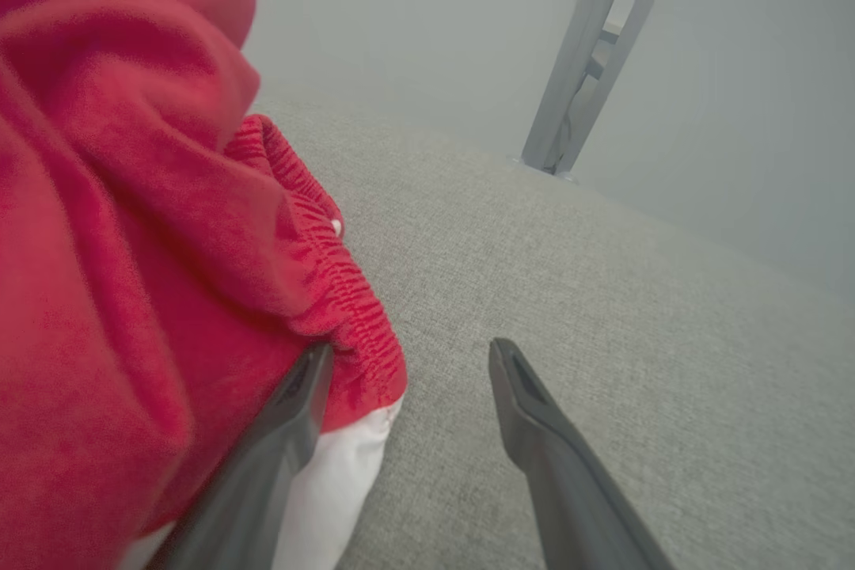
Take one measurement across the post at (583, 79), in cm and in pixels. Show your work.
Physical span ≈ 7.4 cm
Edges: (554, 65), (610, 92)
Span in the image = √((610 − 554)² + (92 − 65)²) = 62 px
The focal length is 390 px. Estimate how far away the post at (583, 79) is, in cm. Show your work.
Depth = focal length × physical span ÷ span in the image = 390 × 7.4 ÷ 62 = 46.5 cm
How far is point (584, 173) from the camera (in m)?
0.53
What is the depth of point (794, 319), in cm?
21.4
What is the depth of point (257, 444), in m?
0.07
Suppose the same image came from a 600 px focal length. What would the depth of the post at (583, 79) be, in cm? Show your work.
Depth = focal length × physical span ÷ span in the image = 600 × 7.4 ÷ 62 = 71.6 cm
